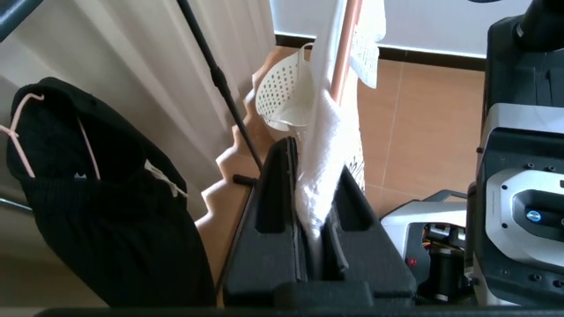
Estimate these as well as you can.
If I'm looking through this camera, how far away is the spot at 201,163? Looks like 49.0 inches.
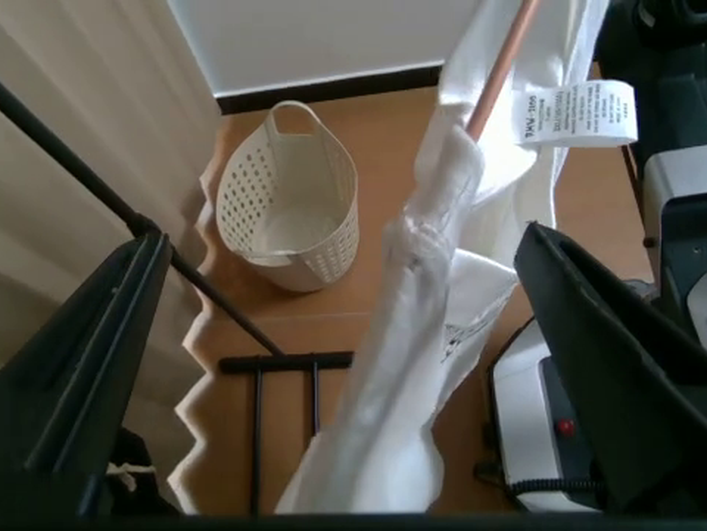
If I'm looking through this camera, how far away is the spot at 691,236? Looks like 18.5 inches.
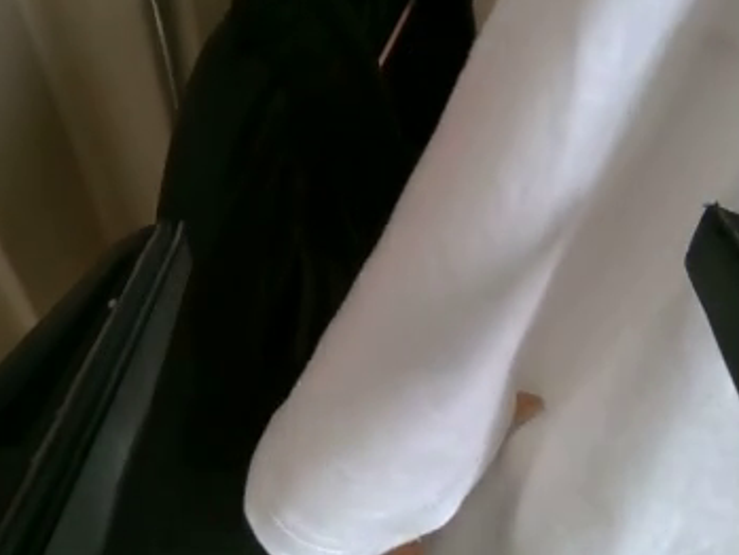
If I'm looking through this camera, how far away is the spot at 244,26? Looks like 9.7 inches.
